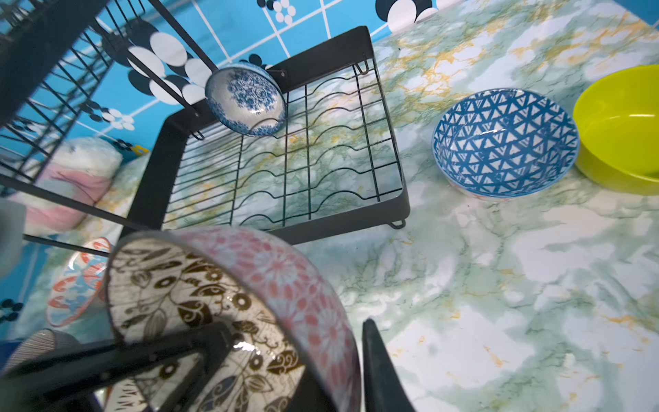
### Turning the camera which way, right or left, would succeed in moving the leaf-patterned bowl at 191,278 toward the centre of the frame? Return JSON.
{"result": "left"}

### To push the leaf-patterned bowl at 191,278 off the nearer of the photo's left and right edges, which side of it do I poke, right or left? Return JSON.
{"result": "right"}

